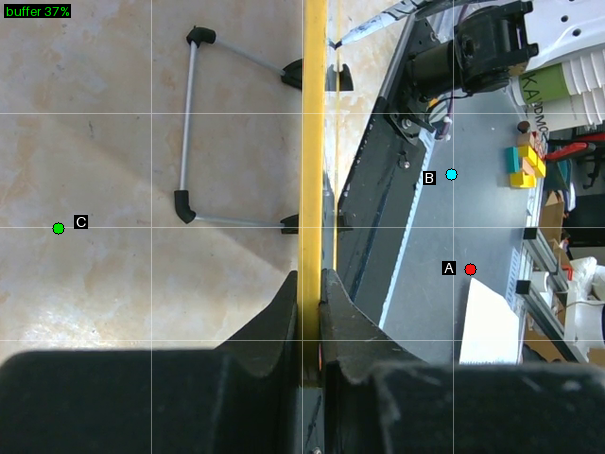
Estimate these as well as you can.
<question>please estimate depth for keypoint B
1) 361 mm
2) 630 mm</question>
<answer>2) 630 mm</answer>
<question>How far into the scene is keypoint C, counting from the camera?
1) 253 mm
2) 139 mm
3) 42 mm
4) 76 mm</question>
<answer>1) 253 mm</answer>
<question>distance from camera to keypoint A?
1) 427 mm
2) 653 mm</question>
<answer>2) 653 mm</answer>
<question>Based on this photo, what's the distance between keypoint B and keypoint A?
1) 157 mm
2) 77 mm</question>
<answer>1) 157 mm</answer>
